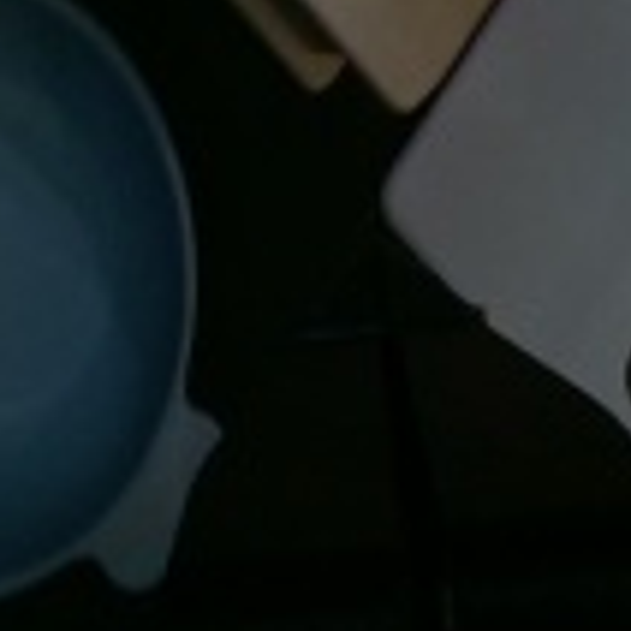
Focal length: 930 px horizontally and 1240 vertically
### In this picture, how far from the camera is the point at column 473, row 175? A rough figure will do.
11 in, roughly.

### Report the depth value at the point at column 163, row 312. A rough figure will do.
Around 10 in.

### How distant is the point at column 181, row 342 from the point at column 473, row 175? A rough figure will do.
Best guess: 4 in.

